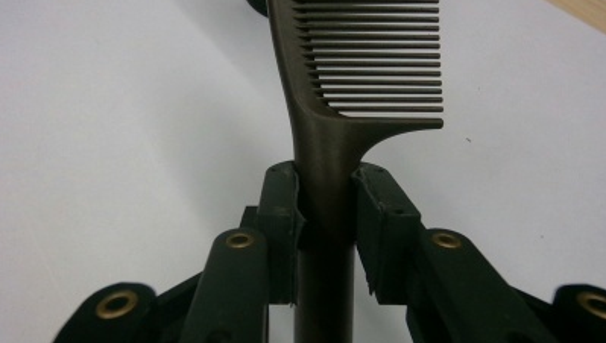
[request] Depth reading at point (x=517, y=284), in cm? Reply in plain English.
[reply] The camera is 16.4 cm from point (x=517, y=284).
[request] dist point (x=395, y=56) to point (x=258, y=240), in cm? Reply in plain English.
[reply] 5.5 cm
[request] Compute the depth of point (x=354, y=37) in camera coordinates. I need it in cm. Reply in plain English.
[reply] It's roughly 8.1 cm from the lens.
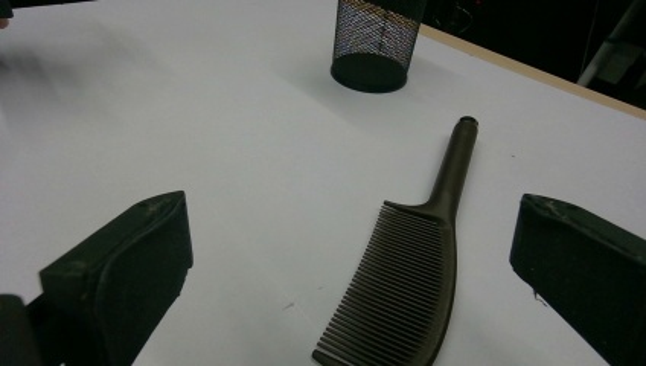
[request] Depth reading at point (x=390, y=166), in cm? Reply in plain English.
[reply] The camera is 25.3 cm from point (x=390, y=166).
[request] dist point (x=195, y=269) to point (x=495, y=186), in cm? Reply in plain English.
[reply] 21.3 cm
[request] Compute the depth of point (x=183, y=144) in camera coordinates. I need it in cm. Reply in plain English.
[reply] It's roughly 25.7 cm from the lens.
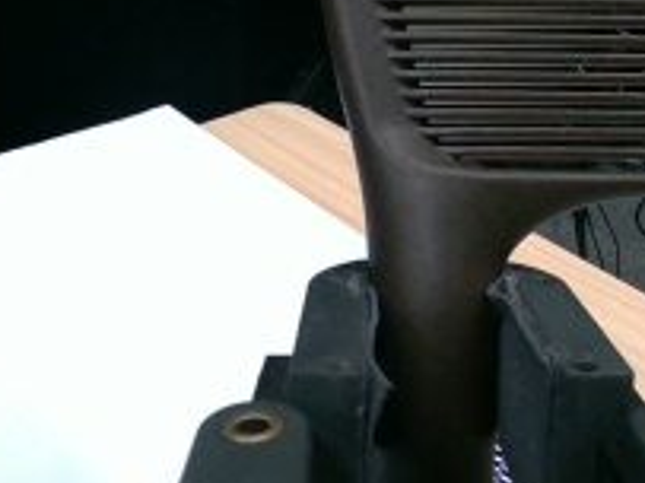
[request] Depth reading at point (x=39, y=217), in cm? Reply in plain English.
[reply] The camera is 36.2 cm from point (x=39, y=217).
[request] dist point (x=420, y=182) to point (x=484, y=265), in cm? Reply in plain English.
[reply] 1.3 cm
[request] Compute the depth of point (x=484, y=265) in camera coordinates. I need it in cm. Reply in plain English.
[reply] It's roughly 8.8 cm from the lens.
